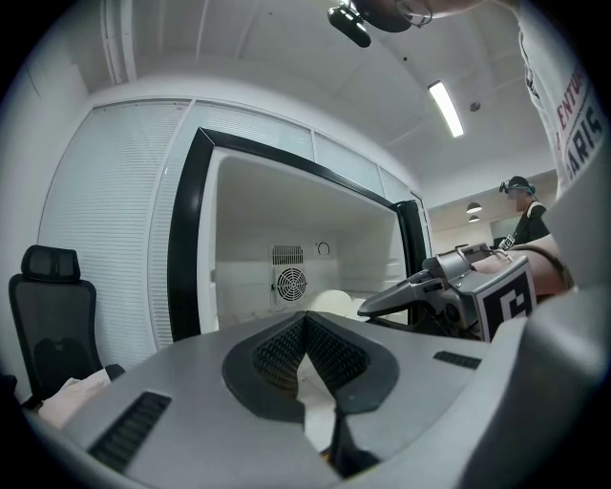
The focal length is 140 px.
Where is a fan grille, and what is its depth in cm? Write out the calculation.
Position in the image: (290, 284)
Edge pixels: (280, 295), (302, 273)
Apparent size = sqrt((302 - 280)**2 + (295 - 273)**2) = 31 px
Real size ~ 7.6 cm
Depth = focal length * real size / apparent size = 140 * 7.6 / 31 = 34.3 cm
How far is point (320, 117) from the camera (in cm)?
134.1
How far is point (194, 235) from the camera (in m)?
0.09
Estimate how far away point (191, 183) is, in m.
0.09
